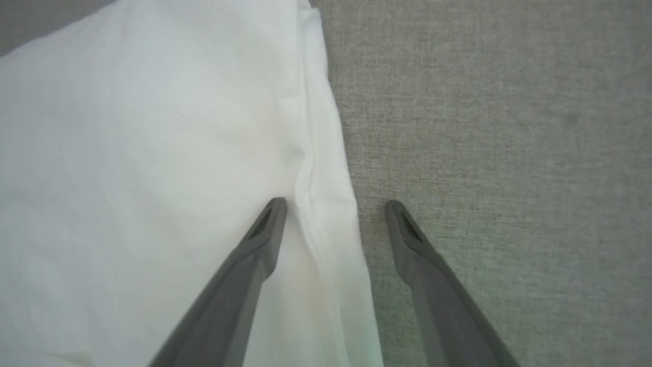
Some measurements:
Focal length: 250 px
<question>Which is closest to the camera between the white cloth at pixel (153, 153) and pixel (465, 241)?</question>
<answer>pixel (465, 241)</answer>
<question>Depth of pixel (364, 191) from the viewer? A rough figure will do. Say it as you would aloud.</question>
<answer>four inches</answer>
<question>From the camera, how far is pixel (137, 103)? A rough figure will do. Say it as you would aloud.</question>
<answer>five inches</answer>
<question>depth from camera for pixel (435, 44)
A rough figure will do. Say it as you would aloud.</question>
<answer>four inches</answer>
